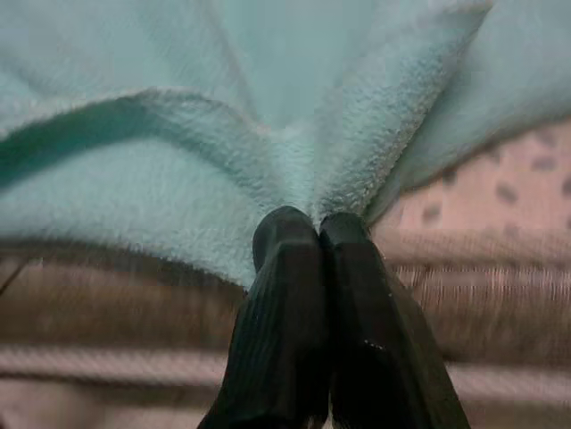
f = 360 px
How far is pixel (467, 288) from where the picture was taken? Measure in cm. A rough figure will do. 11
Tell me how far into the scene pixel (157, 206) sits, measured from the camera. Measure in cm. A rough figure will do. 9
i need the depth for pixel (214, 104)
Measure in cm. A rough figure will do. 10
